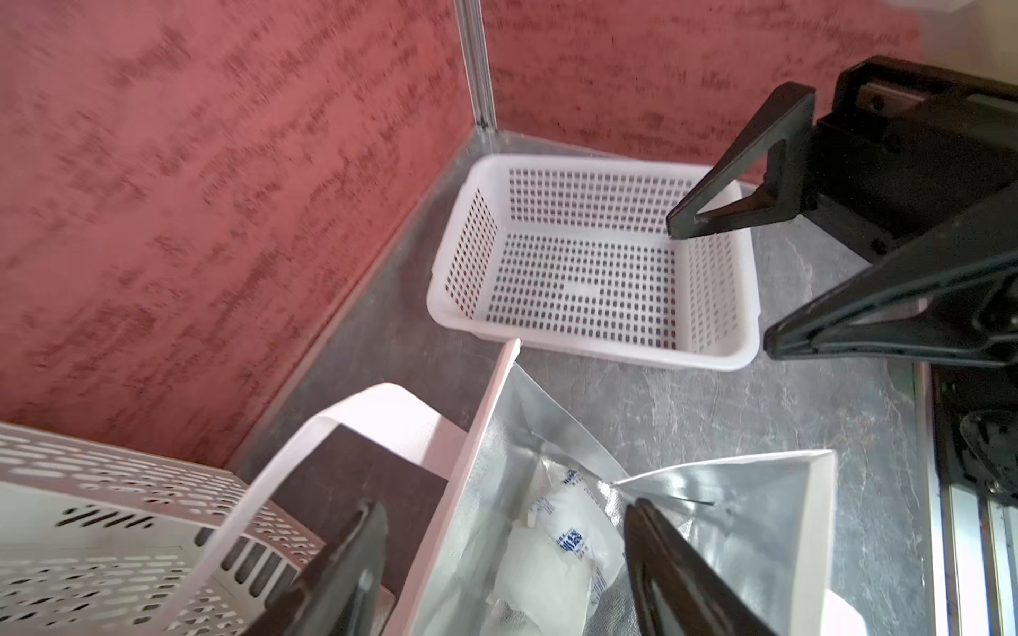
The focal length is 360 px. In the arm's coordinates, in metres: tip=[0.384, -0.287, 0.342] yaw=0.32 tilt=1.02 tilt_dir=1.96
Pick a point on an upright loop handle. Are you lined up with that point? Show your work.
Upright loop handle: pixel (386, 407)
Going straight down, the gripper lands at: (541, 537)
Error right in the image ≈ -0.055 m
Error up in the image ≈ 0.043 m
Image right, in the arm's axes = (cos(yaw), sin(yaw)) = (cos(0.32), sin(0.32)) = (0.949, 0.315)
Image up, in the arm's axes = (-sin(yaw), cos(yaw)) = (-0.315, 0.949)
Move = error right × image right + error up × image up = -0.055 × (0.949, 0.315) + 0.043 × (-0.315, 0.949) = (-0.066, 0.023) m
Goal = tip + move = (0.384, -0.287) + (-0.066, 0.023) = (0.318, -0.264) m
Length of the move = √((-0.066)² + 0.023²) = 0.070 m
Lined up (within 0.02 m)? 0.070 ≥ 0.02, so no
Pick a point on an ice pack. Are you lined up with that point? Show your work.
Ice pack: pixel (551, 556)
Going straight down, the gripper lands at: (541, 537)
Error right in the image ≈ 0.009 m
Error up in the image ≈ -0.015 m
Image right, in the arm's axes = (cos(yaw), sin(yaw)) = (cos(0.32), sin(0.32)) = (0.949, 0.315)
Image up, in the arm's axes = (-sin(yaw), cos(yaw)) = (-0.315, 0.949)
Move = error right × image right + error up × image up = 0.009 × (0.949, 0.315) + (-0.015) × (-0.315, 0.949) = (0.013, -0.011) m
Goal = tip + move = (0.384, -0.287) + (0.013, -0.011) = (0.397, -0.298) m
Length of the move = √(0.013² + (-0.011)²) = 0.017 m
Lined up (within 0.02 m)? 0.017 < 0.02, so yes
